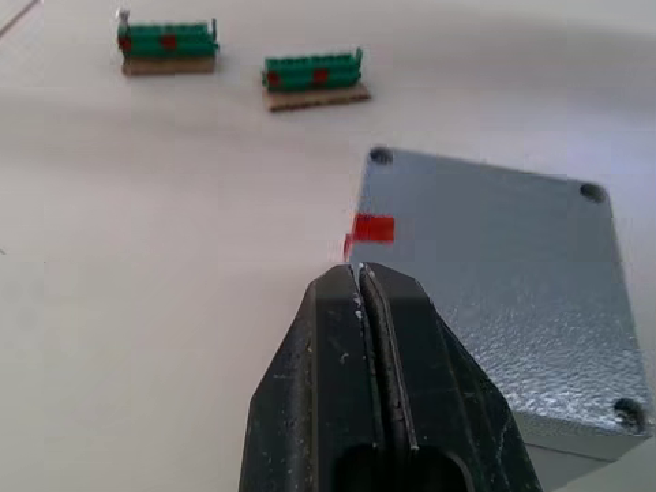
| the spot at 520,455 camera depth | 6.1 cm. |
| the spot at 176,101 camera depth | 24.8 cm. |
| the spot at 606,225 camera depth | 14.5 cm. |
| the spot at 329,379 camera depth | 6.5 cm. |
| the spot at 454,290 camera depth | 12.6 cm. |
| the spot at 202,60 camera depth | 26.1 cm. |
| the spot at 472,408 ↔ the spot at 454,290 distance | 6.5 cm. |
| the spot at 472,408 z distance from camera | 6.3 cm. |
